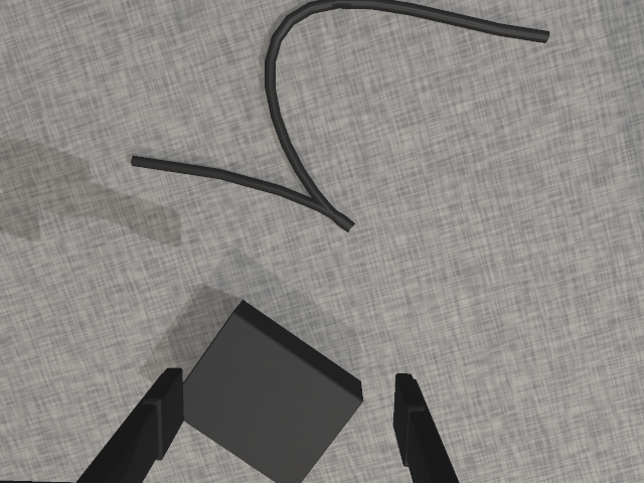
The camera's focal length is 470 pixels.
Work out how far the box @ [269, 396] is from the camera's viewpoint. about 23.7 cm
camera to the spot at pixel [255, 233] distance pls about 25.3 cm
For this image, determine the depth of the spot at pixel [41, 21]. about 24.2 cm
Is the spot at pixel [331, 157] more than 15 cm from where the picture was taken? yes
